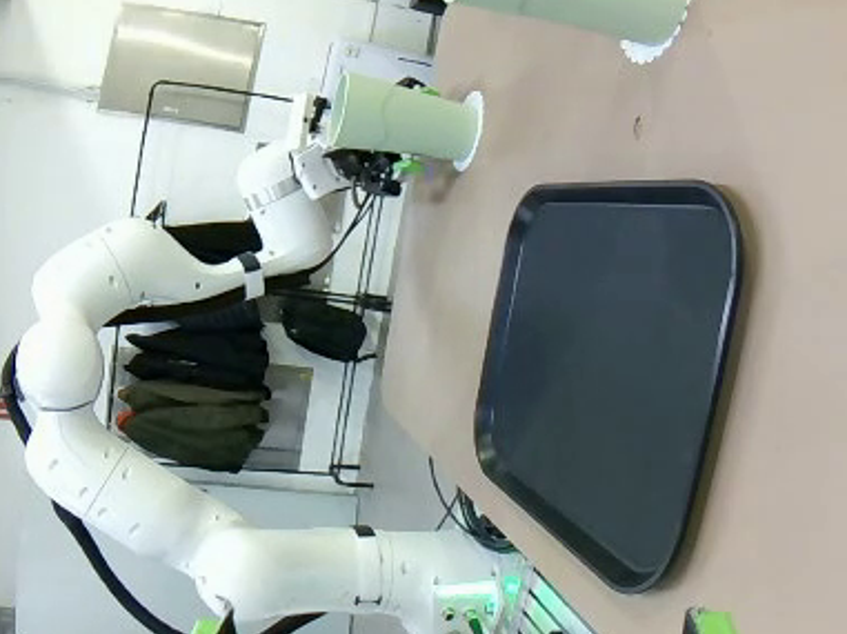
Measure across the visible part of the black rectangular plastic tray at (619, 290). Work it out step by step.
True span ≈ 26.5 cm
Edges: (570, 547), (639, 182)
Apparent span = √((639 - 570)² + (547 - 182)²) = 371 px
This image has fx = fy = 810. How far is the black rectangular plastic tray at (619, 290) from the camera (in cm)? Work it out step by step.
Depth = focal length · true span / apparent span = 810 · 26.5 / 371 = 57.9 cm
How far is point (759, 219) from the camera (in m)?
0.425
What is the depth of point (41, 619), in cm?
419.5
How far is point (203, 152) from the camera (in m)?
3.993
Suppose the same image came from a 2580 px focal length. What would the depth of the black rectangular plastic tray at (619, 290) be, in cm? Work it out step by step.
Depth = focal length · true span / apparent span = 2580 · 26.5 / 371 = 184.3 cm
